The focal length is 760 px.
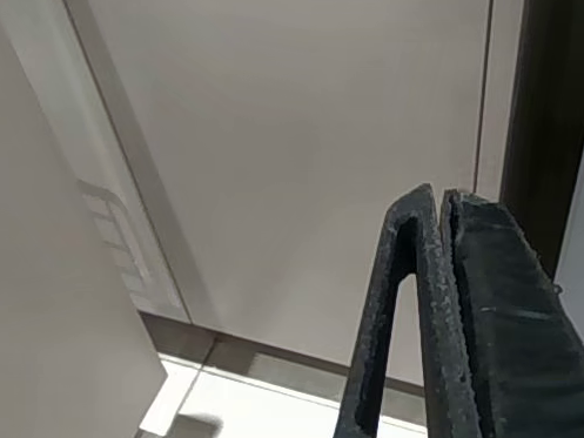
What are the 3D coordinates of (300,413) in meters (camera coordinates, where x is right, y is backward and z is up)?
(0.011, -0.882, -0.228)

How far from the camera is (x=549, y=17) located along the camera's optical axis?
444 millimetres

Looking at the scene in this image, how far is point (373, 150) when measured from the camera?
555mm

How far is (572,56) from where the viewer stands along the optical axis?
1.457 ft

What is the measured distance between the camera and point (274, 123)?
22.76 inches

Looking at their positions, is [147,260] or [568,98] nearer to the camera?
[568,98]

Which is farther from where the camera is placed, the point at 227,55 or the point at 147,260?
the point at 147,260

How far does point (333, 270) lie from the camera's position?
68.5 cm

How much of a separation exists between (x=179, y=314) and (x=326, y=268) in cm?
25.0

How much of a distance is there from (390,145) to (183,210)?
242mm

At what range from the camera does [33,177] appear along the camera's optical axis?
22.75 inches

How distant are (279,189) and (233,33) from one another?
0.493 feet

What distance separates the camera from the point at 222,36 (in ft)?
1.748

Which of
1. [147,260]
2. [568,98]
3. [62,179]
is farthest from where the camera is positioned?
[147,260]

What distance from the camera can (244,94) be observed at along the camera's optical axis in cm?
56.7

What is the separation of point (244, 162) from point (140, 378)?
297mm

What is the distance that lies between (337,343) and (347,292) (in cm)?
9.6

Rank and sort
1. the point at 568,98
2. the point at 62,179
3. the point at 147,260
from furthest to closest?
the point at 147,260 > the point at 62,179 > the point at 568,98

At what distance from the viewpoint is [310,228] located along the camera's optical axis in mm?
655

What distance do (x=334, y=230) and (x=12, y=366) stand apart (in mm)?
272

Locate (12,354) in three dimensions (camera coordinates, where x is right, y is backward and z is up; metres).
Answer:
(-0.209, -0.597, -0.103)

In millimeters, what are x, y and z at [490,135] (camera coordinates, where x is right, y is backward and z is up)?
(135, -502, 57)

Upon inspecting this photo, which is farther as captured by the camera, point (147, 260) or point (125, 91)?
point (147, 260)
